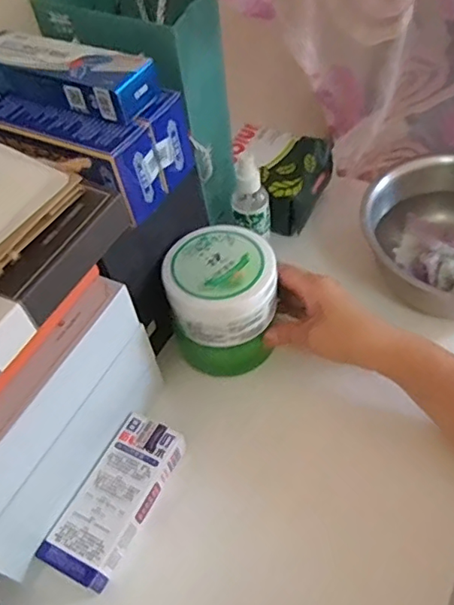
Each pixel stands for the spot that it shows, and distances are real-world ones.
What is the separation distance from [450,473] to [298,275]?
0.21m

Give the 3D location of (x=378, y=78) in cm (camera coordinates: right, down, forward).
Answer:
(12.4, -18.2, 44.5)

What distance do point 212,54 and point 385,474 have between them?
0.39 meters

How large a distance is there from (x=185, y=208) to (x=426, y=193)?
28.0cm

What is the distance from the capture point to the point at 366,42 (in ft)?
1.32

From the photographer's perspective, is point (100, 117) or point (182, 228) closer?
point (100, 117)

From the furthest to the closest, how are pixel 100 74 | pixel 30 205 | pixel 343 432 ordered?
1. pixel 343 432
2. pixel 100 74
3. pixel 30 205

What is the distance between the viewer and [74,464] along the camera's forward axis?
0.42 m

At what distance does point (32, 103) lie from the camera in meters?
0.40

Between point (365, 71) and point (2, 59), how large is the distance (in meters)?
0.27

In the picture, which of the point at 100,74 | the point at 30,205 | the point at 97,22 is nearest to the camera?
the point at 30,205

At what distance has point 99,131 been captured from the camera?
37.7cm

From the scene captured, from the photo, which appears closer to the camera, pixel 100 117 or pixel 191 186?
pixel 100 117

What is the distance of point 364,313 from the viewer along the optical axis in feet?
1.46

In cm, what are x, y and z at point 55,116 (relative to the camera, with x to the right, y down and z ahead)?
(-12.0, -12.9, 39.0)

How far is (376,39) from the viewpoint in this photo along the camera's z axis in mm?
401

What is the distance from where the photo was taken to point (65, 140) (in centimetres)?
36.8

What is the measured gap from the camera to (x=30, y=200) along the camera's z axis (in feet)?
1.06

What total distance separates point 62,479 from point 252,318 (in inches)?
7.81

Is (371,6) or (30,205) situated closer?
(30,205)

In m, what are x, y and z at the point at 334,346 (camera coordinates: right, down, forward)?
(0.092, 0.039, 0.451)

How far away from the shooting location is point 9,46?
16.04 inches

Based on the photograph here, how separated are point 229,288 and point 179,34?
19.1 cm
